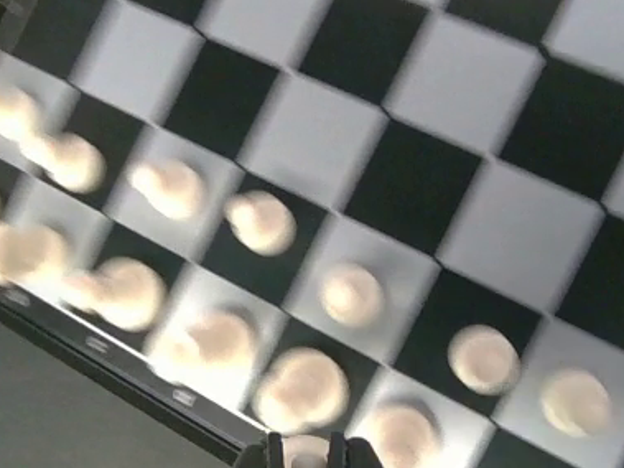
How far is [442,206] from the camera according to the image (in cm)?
17.9

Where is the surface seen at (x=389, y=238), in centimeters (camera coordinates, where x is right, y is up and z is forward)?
(2.1, -0.1, 18.1)

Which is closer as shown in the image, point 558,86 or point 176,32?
point 558,86

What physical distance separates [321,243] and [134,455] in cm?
9.4

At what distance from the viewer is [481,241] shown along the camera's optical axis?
0.578 feet

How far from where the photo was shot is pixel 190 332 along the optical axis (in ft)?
0.60

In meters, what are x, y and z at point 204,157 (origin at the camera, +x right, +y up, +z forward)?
(-0.032, 0.023, 0.194)

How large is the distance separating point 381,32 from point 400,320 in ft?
0.27

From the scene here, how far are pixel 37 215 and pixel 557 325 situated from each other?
15.9cm

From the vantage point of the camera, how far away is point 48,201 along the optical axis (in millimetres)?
203

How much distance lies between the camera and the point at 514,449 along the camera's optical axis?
0.554 feet

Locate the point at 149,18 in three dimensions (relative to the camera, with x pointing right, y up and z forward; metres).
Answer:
(-0.052, 0.068, 0.203)

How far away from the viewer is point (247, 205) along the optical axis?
0.18m

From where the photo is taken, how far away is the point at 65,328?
0.20 metres

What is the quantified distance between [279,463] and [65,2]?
183mm

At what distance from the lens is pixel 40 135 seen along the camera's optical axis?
201 mm

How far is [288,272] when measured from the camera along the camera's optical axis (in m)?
0.18

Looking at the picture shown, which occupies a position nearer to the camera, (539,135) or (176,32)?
(539,135)

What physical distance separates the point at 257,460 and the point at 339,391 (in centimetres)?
9.7

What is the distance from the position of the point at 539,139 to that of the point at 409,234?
43mm
